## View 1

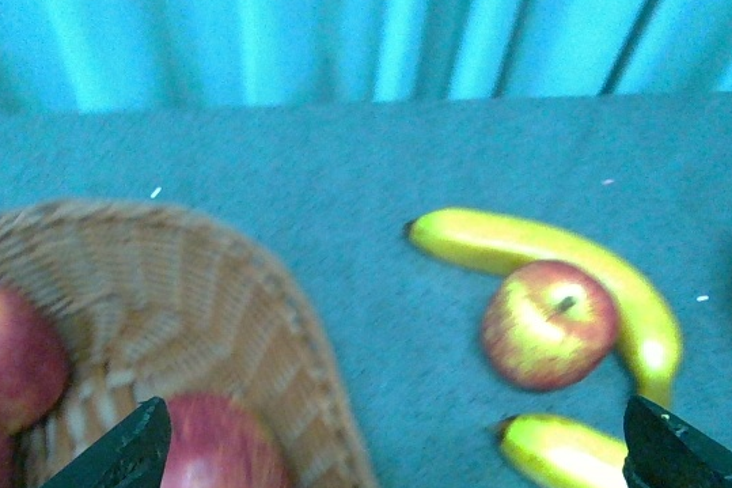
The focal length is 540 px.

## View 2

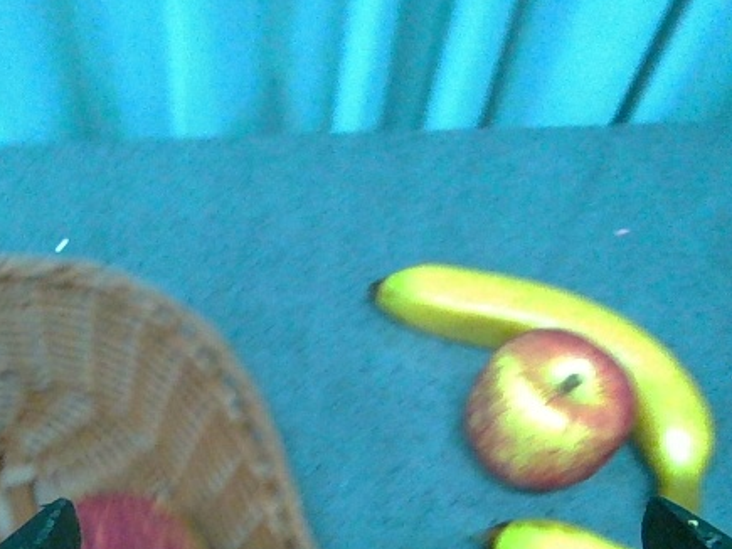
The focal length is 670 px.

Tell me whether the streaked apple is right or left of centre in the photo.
Right.
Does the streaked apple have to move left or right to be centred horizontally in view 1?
Left.
